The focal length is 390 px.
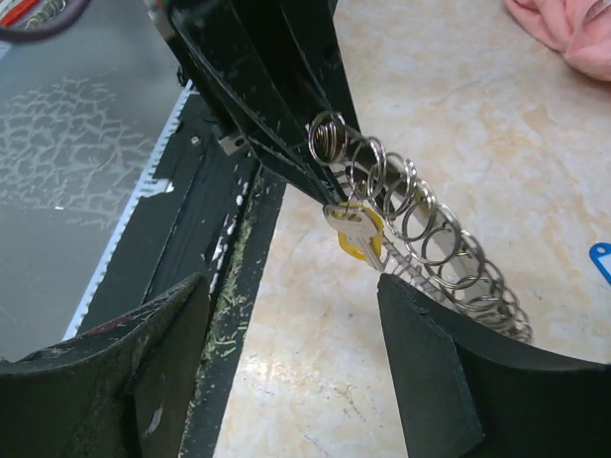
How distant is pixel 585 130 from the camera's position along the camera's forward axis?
1.232 ft

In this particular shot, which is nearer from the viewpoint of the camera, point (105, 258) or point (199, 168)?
point (105, 258)

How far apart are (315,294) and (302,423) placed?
0.337 ft

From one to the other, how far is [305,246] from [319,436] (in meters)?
0.159

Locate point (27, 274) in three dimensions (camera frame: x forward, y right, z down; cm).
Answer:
(39.1, -28.3, 4.6)

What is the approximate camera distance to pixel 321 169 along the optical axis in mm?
174

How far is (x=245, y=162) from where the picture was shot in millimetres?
424

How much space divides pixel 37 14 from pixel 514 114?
73.7 cm

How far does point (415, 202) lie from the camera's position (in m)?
0.140

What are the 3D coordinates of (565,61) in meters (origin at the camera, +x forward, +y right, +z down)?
(0.421, 0.286, -0.183)

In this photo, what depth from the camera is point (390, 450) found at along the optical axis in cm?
27.3

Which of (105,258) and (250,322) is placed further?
(105,258)

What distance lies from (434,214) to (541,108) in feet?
1.147

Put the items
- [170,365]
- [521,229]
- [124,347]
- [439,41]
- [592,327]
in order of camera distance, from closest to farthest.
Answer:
[124,347], [170,365], [592,327], [521,229], [439,41]

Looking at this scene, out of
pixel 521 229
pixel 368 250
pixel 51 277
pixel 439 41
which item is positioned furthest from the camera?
pixel 439 41

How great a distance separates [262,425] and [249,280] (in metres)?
0.130

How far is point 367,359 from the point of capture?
30.5cm

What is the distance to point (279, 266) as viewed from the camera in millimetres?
357

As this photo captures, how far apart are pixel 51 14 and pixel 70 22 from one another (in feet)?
0.161

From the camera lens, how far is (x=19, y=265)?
1.305 feet

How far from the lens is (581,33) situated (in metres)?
0.387

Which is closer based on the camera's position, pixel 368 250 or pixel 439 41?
pixel 368 250

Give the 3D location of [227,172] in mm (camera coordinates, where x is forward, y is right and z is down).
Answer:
(419, -84, -61)
